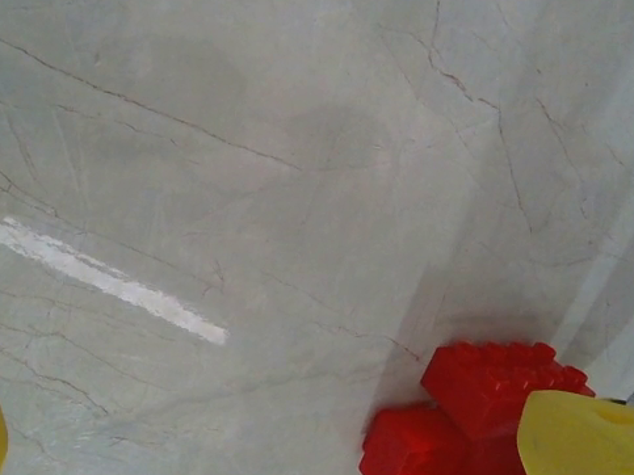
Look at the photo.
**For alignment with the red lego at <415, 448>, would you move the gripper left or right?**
My answer: right.

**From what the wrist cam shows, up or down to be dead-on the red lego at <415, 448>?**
Down.

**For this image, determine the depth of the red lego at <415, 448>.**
Looks like 7.8 inches.

